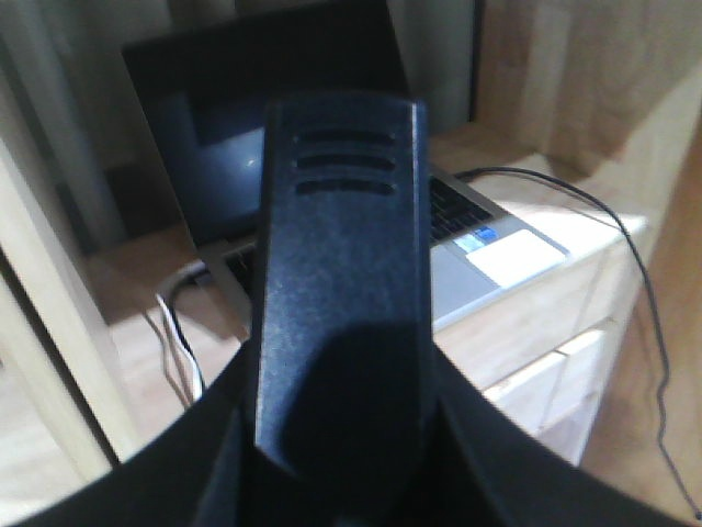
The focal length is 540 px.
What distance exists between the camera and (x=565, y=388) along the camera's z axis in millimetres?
690

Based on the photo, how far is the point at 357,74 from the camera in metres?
0.638

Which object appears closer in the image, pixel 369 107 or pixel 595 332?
pixel 369 107

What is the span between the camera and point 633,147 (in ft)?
1.965

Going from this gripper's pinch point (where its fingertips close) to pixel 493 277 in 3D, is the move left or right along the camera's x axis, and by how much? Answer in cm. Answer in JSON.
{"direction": "right", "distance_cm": 14.6}

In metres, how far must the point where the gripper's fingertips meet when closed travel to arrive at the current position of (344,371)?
0.029

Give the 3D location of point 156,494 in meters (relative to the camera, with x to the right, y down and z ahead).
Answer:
(-0.023, 0.032, 0.067)

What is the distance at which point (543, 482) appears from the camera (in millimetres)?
71

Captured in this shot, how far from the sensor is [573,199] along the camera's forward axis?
2.050 ft

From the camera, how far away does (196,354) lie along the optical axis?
1.562ft

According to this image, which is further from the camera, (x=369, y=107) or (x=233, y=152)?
(x=233, y=152)

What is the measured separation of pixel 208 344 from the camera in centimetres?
48.4

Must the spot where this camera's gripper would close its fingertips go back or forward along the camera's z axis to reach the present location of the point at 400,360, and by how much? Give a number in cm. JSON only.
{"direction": "back", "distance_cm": 2.8}

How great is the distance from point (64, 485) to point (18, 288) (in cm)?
16.6

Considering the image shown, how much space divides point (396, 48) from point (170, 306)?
39.8cm

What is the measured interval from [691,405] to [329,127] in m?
0.777

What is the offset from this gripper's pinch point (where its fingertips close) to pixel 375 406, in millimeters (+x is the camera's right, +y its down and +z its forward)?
(6, -2, -29)

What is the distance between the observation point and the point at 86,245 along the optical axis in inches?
26.46

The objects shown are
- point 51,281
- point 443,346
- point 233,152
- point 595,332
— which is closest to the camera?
point 51,281

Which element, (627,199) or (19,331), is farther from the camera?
(627,199)

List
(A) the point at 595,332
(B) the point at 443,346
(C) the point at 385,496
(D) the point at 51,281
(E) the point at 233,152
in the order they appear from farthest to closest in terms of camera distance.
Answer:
(A) the point at 595,332 > (E) the point at 233,152 > (B) the point at 443,346 > (D) the point at 51,281 > (C) the point at 385,496

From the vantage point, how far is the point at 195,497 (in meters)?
0.068

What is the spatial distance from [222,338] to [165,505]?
435mm

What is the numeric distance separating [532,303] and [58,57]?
0.550 m

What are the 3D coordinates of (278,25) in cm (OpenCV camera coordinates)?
(-6.7, -23.4, 59.6)

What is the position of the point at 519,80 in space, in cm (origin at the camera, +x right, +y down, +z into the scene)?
(23.5, -20.7, 70.8)
